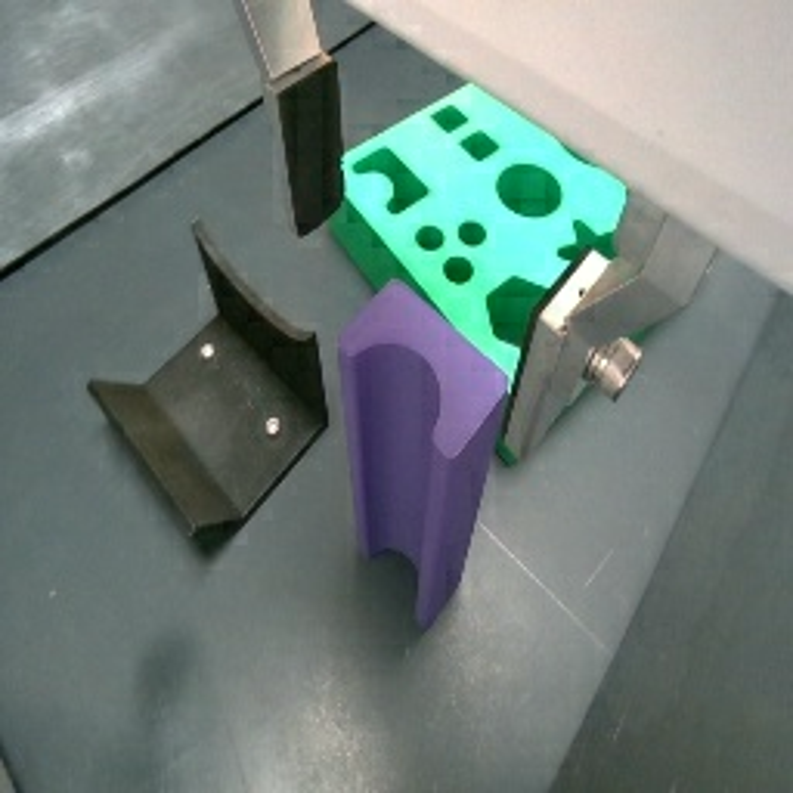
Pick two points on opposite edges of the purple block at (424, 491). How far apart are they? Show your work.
Actual size ≈ 14.8 cm
Edges: (424, 302), (424, 624)
Apparent size = 624 - 302 = 322 px
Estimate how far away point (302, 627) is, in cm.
28.3
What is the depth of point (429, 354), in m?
0.180
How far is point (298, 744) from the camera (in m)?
0.256
